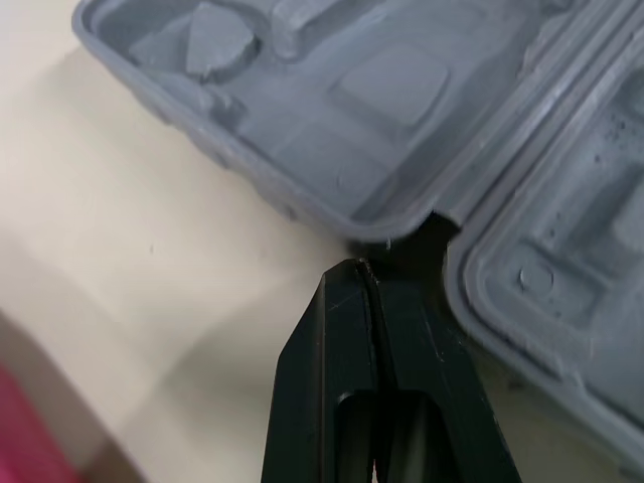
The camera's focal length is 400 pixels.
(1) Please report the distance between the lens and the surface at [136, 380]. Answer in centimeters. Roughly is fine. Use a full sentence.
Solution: Judging by eye, the surface at [136, 380] is 9 cm from the camera.
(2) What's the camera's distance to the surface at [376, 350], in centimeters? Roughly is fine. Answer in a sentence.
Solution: The camera's distance to the surface at [376, 350] comes out to 6 cm.
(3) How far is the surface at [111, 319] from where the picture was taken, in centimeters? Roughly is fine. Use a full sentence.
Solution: The surface at [111, 319] lies at roughly 10 cm from the camera.
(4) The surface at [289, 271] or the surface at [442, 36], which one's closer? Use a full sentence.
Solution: Measured from the camera, the closer of the surface at [442, 36] and the surface at [289, 271] is the surface at [289, 271].
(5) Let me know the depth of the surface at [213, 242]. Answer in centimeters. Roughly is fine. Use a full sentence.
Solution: The photo places the surface at [213, 242] at a depth of 11 cm.
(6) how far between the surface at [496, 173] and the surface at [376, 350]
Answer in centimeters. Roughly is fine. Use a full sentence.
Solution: The surface at [376, 350] lies at a distance from the surface at [496, 173] of about 6 cm.
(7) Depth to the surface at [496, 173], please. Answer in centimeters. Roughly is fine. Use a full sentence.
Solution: Measured from the camera, the surface at [496, 173] is 9 cm away.
